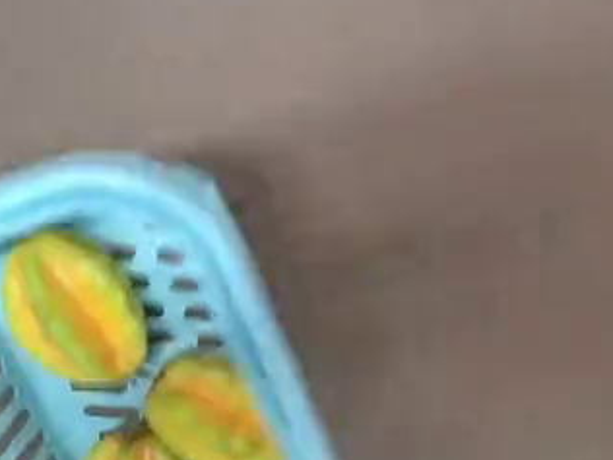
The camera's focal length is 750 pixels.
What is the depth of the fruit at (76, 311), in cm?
42.5
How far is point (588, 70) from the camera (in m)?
0.47
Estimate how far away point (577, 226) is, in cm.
50.5
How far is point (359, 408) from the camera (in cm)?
53.6
